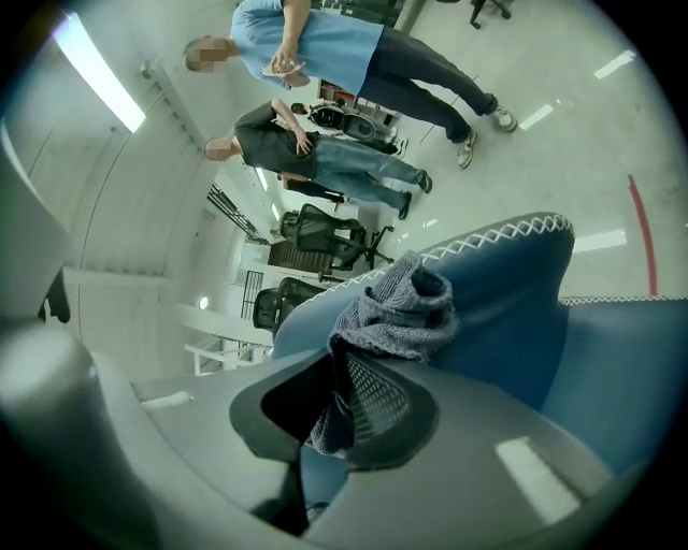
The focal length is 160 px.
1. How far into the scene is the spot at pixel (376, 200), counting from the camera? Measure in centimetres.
140
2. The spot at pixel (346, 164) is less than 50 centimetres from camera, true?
no
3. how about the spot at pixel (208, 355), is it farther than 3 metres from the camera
no
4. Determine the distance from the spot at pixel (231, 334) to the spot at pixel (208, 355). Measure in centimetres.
52
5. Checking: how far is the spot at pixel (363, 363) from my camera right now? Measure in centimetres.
8
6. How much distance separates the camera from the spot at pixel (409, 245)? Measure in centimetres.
135
